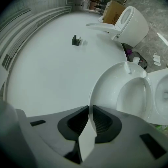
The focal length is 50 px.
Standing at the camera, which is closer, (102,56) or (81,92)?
(81,92)

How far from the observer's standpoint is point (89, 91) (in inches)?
21.68

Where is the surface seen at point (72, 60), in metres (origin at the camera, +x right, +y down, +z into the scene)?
(-0.155, -0.304, 0.621)

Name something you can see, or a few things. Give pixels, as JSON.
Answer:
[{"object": "toilet seat", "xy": [104, 89]}]

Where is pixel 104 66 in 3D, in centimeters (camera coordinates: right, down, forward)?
(28.8, -24.4, 63.0)

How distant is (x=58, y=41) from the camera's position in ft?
2.279

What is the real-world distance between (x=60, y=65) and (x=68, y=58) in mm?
138

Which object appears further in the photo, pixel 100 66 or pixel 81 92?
pixel 100 66

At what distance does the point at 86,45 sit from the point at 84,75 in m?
0.562

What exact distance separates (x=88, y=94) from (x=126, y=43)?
1118 millimetres

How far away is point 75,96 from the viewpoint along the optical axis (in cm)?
53.5

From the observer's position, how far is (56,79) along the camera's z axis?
1.842ft

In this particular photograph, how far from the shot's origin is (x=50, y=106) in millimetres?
498

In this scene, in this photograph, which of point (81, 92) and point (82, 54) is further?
point (82, 54)

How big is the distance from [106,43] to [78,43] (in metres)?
0.566

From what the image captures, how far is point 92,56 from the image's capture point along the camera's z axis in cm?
65.5

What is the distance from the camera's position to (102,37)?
2.577ft

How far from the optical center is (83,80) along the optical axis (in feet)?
1.886
